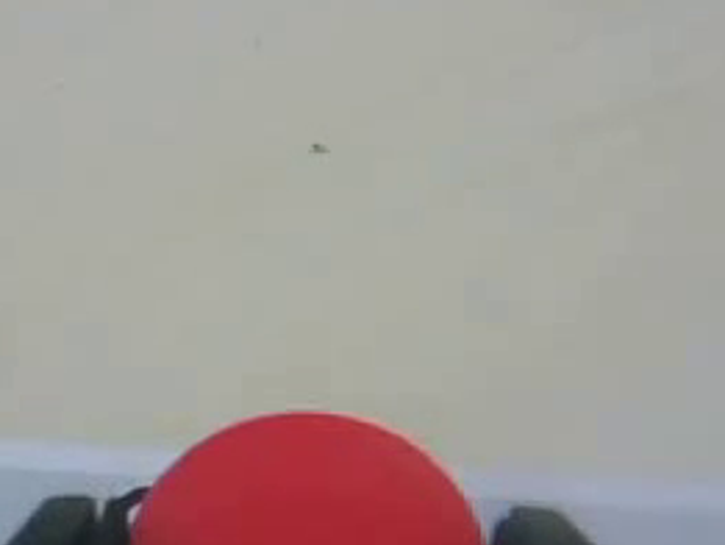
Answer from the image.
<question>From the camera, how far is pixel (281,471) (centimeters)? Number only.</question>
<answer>12.2</answer>
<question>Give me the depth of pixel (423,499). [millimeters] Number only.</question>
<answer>120</answer>
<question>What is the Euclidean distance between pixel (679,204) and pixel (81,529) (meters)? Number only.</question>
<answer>0.138</answer>
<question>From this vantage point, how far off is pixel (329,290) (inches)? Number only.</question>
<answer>8.3</answer>
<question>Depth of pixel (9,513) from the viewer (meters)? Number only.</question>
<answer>0.187</answer>
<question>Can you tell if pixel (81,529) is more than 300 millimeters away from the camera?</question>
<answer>No.</answer>
